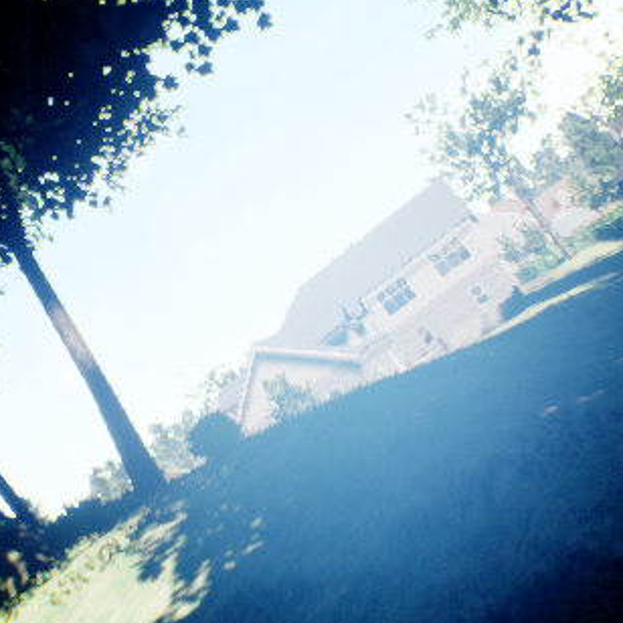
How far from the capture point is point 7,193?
17395 mm

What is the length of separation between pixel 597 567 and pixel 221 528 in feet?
23.1

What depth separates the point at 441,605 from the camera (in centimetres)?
549

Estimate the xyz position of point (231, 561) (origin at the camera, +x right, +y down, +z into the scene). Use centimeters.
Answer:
(-113, 354, 959)

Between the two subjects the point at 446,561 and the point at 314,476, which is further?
the point at 314,476

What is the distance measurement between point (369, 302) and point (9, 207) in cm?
3338

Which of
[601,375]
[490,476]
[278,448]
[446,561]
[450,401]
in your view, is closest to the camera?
[446,561]

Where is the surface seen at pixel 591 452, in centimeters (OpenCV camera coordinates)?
(288, 142, 672)

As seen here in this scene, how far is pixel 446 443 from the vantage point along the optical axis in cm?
975

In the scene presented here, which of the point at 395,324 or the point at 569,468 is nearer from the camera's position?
the point at 569,468

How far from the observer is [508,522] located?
621 cm

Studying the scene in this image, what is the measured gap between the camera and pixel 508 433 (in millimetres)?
8781

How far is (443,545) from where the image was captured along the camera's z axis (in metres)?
6.63

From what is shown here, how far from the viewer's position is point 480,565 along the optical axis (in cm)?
575

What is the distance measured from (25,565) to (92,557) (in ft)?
8.61

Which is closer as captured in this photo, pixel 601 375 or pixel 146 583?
pixel 601 375

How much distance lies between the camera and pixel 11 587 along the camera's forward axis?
1404cm

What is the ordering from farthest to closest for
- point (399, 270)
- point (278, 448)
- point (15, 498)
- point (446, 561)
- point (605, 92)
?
point (605, 92) → point (399, 270) → point (15, 498) → point (278, 448) → point (446, 561)

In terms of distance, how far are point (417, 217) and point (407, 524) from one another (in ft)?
149

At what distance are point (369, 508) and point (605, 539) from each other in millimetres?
4127

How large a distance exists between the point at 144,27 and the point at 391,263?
3770 centimetres

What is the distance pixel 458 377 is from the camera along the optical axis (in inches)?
523

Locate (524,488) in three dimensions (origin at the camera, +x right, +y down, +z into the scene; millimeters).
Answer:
(2187, 1780, 6730)
